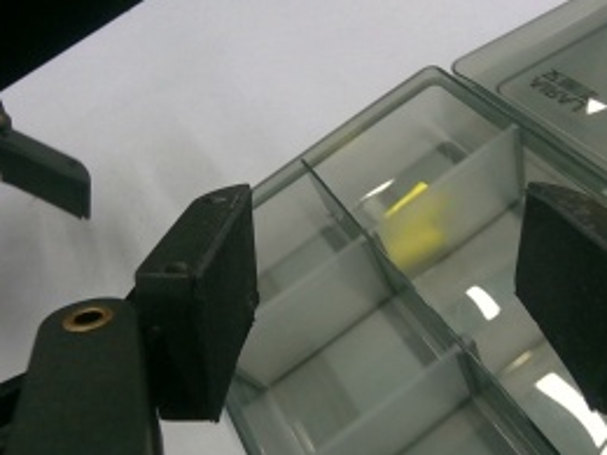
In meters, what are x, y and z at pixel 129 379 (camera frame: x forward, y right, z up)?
(0.063, -0.021, -0.018)

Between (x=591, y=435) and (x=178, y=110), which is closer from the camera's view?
(x=591, y=435)

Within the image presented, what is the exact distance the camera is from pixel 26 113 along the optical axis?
0.390 m

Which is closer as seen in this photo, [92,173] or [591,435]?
[591,435]

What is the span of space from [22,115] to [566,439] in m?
0.402

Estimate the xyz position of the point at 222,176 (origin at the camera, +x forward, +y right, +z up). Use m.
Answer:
(0.270, -0.041, 0.027)

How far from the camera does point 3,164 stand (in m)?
0.213

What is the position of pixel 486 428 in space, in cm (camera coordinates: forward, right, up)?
(15.5, 5.8, -6.4)

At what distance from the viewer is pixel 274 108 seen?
0.286 m

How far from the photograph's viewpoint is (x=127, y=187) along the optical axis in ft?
0.969

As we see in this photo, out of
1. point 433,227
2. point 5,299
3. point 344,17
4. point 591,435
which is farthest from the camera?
point 344,17

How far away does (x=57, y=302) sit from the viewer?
264 mm

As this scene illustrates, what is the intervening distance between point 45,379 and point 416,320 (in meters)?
0.141

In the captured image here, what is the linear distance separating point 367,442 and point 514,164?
108 millimetres

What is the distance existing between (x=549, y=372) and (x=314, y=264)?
0.330 ft

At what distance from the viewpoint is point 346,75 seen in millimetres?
280

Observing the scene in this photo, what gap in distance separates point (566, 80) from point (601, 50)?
0.131 ft

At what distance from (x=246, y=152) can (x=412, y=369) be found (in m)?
0.149

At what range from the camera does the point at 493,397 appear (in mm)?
152

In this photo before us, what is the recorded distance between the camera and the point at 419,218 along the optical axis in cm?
17.1

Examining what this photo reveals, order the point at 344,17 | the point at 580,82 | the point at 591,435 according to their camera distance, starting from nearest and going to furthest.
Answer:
the point at 591,435 < the point at 580,82 < the point at 344,17

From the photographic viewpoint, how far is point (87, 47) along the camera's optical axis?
0.418 m

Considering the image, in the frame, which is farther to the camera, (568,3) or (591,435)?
(568,3)
